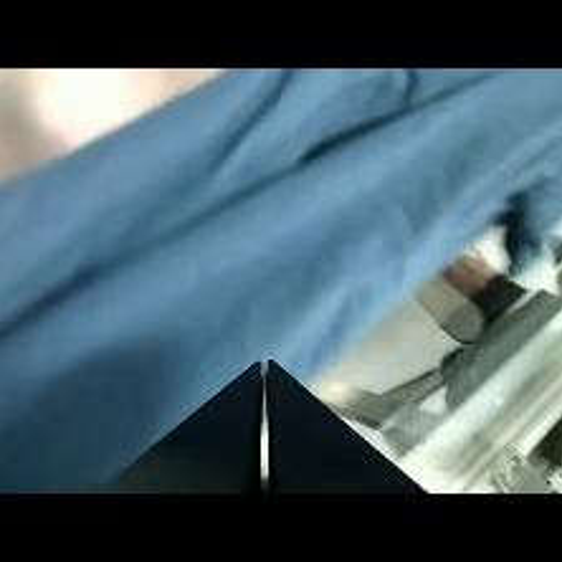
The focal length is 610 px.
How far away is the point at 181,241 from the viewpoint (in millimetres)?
260

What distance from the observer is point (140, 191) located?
0.780 ft

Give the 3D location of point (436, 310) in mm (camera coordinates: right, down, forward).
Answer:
(107, 20, 421)

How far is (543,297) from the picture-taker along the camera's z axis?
50.7 centimetres

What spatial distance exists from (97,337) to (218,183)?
83 millimetres

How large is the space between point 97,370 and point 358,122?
16.8 cm

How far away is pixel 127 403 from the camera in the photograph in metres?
0.28

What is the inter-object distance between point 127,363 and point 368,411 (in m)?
0.20

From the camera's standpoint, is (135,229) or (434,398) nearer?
(135,229)

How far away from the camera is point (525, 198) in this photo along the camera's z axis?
43.0cm

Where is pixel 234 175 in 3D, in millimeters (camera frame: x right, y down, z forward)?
(-20, -45, 263)

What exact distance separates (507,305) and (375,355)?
0.475 feet

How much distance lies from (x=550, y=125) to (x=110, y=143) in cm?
31.0

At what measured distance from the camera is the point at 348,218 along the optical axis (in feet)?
1.06

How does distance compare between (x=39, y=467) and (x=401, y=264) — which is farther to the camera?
(x=401, y=264)

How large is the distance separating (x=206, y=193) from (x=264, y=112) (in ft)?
0.14

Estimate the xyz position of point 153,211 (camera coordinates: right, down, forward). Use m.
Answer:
(-0.052, -0.028, 0.245)

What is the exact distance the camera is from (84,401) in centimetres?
26.1

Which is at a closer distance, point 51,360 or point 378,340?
point 51,360

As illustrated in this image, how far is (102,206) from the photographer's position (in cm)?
23.0

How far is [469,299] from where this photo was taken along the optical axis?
442mm
